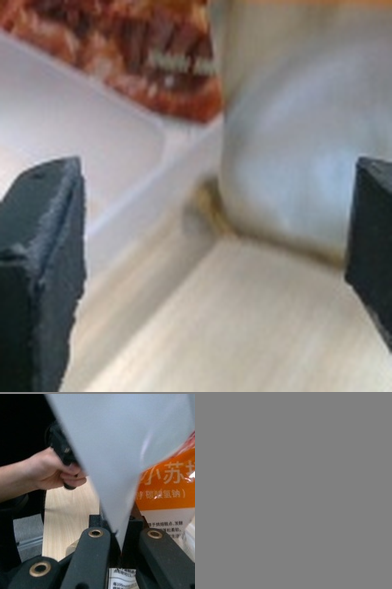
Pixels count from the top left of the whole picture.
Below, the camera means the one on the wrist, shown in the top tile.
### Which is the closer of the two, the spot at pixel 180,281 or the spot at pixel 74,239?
the spot at pixel 74,239

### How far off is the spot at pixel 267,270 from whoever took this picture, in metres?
about 0.281 m

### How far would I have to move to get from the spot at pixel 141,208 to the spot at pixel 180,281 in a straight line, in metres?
about 0.040 m

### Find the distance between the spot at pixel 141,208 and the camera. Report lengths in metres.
about 0.247 m

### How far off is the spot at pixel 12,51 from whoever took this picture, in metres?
about 0.264 m

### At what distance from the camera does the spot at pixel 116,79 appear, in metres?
about 0.318 m

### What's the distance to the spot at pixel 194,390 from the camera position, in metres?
about 0.229 m

